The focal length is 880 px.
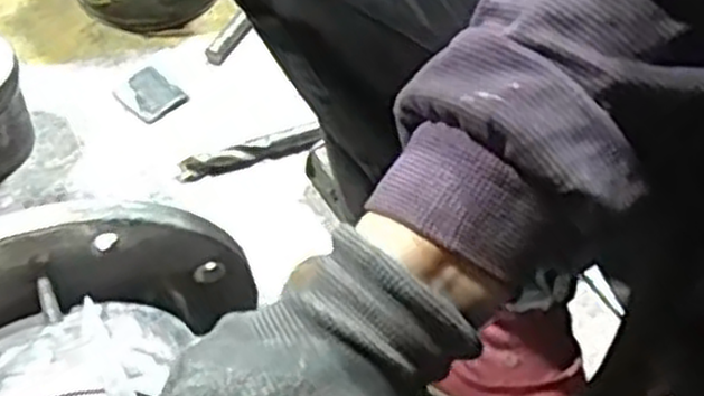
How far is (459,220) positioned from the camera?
0.31m

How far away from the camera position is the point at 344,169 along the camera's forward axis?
545 millimetres

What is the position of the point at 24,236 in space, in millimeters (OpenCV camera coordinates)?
(-160, 19, 419)

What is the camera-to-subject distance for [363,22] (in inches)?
16.50

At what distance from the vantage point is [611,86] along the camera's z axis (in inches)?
12.12

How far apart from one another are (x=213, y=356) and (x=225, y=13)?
612 millimetres

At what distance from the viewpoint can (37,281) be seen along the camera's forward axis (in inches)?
17.01

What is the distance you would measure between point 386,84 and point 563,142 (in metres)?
0.16

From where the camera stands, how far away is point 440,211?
31.0 cm

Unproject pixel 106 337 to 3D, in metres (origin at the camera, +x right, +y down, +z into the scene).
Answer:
(-0.120, 0.067, 0.427)

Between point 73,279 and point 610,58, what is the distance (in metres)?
0.29

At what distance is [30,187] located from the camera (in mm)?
724

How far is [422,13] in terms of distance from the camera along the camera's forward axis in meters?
0.41

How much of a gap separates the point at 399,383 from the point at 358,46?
0.599ft

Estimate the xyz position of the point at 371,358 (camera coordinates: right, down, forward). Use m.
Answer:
(0.005, 0.053, 0.306)

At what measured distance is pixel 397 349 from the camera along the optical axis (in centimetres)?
30.7

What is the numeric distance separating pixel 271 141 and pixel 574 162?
0.47 m
